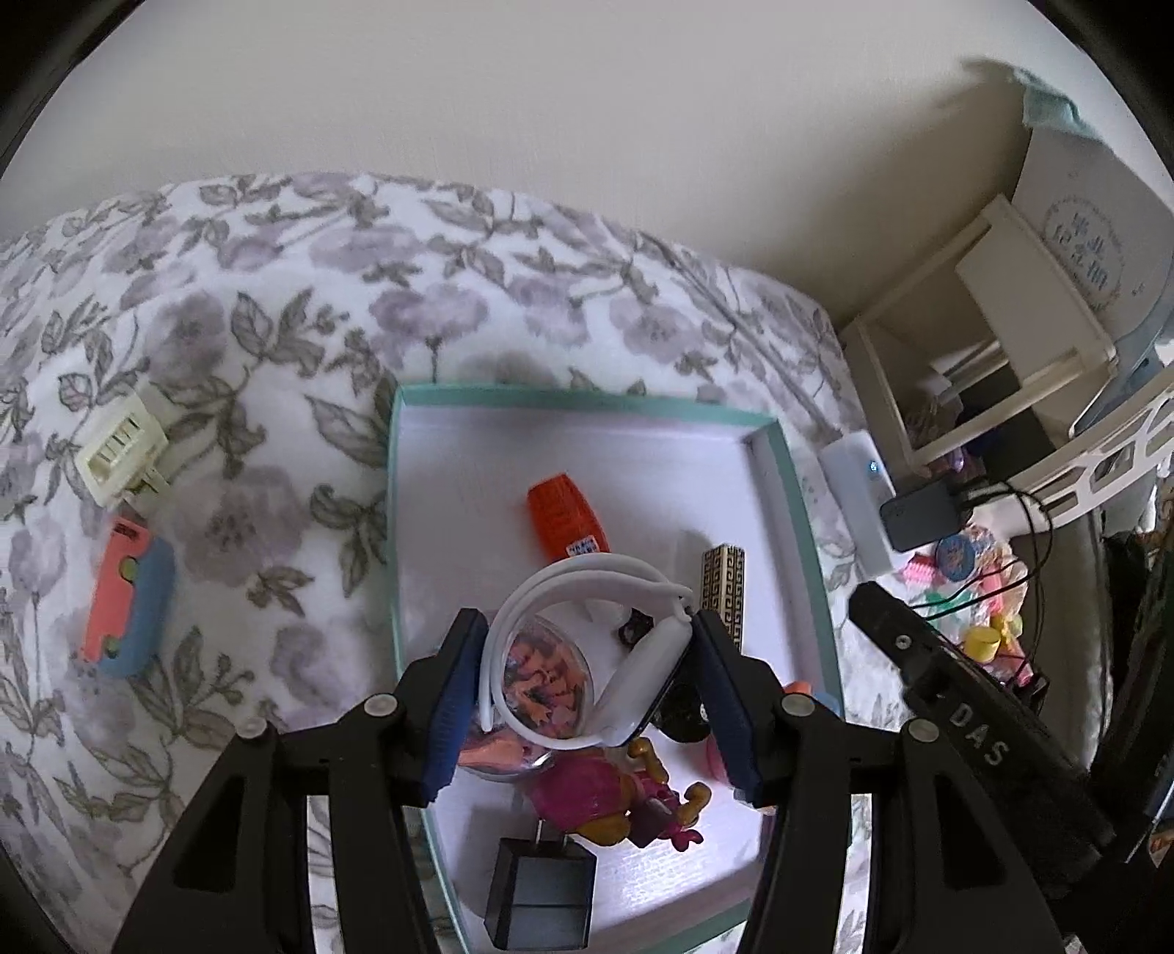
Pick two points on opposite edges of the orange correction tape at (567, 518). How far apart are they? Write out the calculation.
Actual span: about 2.8 cm
Edge pixels: (536, 535), (592, 508)
Apparent span = sqrt((592 - 536)^2 + (535 - 508)^2) = 62 px
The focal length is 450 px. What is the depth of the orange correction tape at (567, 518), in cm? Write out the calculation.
Distance from the camera = focal length * actual span / apparent span = 450 * 2.8 / 62 = 20.3 cm
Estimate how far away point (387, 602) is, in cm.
18.2
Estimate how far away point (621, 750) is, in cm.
19.3
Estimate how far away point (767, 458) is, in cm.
28.2
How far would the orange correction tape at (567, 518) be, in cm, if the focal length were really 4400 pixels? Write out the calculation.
Distance from the camera = focal length * actual span / apparent span = 4400 * 2.8 / 62 = 198.7 cm
